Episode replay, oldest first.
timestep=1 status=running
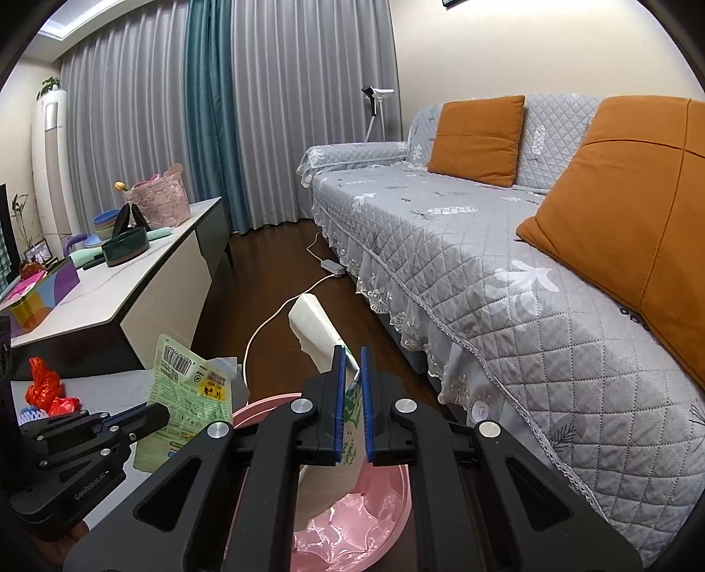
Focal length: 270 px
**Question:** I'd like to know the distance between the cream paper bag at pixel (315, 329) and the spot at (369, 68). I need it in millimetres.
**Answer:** 2409 mm

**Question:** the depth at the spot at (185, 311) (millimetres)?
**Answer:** 601 mm

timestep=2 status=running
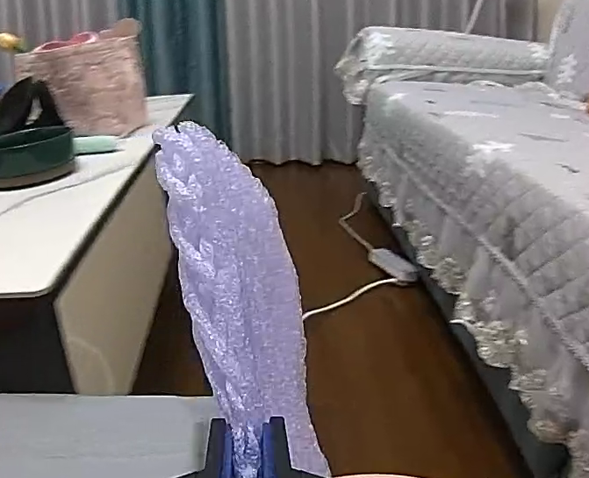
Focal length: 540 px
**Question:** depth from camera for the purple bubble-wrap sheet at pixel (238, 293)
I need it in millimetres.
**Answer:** 127 mm

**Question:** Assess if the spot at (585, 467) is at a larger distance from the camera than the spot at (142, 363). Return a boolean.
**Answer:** false

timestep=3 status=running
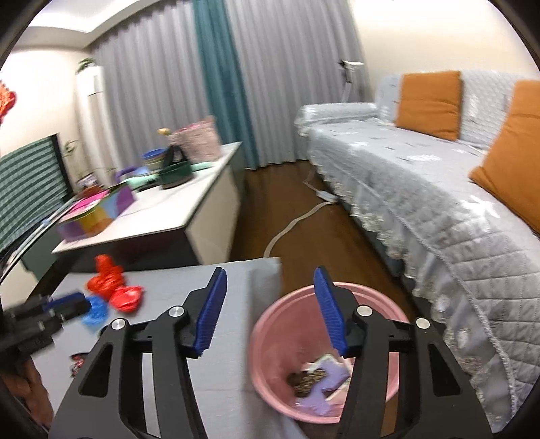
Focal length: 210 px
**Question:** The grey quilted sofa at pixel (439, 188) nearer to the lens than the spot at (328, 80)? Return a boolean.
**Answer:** true

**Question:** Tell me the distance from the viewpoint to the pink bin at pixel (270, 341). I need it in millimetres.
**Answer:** 321 mm

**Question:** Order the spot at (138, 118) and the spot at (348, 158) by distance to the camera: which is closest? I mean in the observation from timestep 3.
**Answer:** the spot at (348, 158)

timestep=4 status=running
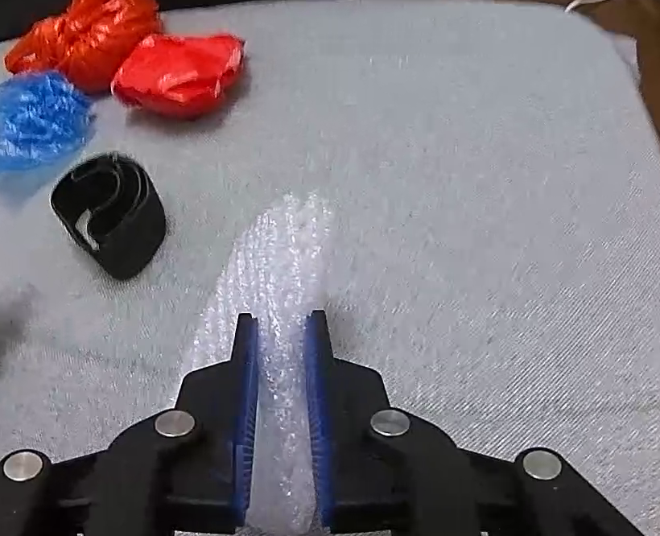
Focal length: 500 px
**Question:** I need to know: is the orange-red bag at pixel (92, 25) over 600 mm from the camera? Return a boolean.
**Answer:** false

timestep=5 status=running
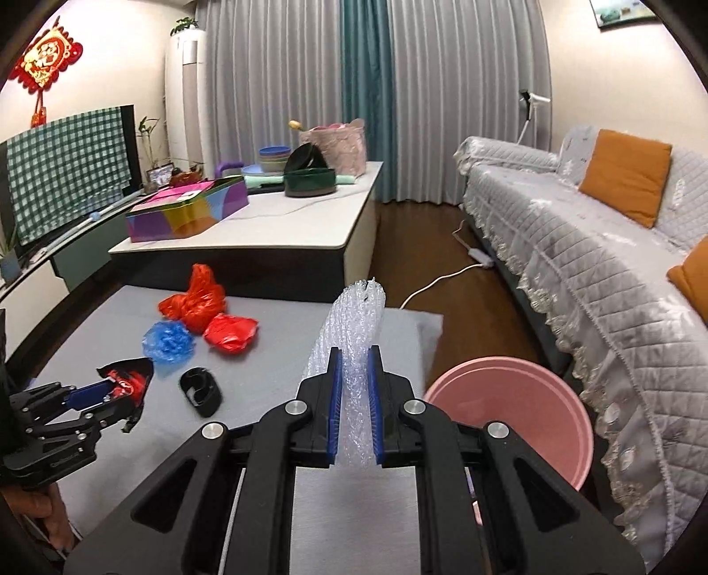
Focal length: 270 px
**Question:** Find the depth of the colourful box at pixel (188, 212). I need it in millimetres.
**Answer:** 431 mm

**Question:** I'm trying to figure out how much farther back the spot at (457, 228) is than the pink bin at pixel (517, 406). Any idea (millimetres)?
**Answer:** 1255 mm

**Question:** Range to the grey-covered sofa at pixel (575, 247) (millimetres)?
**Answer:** 483 mm

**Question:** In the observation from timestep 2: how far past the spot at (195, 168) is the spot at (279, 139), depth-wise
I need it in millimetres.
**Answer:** 2115 mm

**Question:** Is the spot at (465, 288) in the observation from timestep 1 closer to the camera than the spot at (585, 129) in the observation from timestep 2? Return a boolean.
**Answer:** true

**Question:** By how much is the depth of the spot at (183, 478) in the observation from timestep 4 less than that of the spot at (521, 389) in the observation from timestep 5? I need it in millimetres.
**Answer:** 275 mm

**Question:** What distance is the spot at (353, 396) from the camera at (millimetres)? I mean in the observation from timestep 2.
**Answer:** 890 mm

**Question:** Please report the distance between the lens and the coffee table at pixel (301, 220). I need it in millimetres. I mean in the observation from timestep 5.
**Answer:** 483 mm

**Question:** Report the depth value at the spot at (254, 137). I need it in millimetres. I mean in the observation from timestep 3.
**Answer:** 2024 mm

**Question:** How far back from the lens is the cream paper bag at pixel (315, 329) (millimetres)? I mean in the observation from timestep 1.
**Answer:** 150 mm

